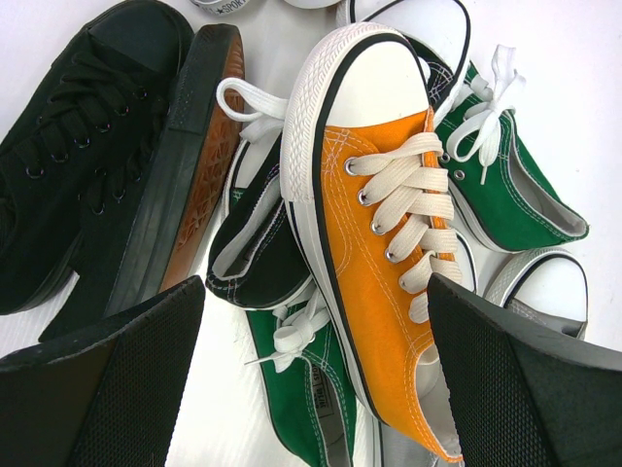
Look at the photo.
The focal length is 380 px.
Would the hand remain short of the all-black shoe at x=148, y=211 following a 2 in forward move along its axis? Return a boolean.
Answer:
True
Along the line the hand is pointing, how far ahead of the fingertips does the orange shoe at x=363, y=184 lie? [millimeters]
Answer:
59 mm
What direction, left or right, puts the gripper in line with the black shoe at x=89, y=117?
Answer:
Left
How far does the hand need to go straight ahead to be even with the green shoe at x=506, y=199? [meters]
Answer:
0.122 m
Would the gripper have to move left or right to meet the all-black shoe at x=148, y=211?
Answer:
Left
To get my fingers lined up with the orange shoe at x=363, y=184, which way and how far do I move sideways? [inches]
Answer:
1.0 in right
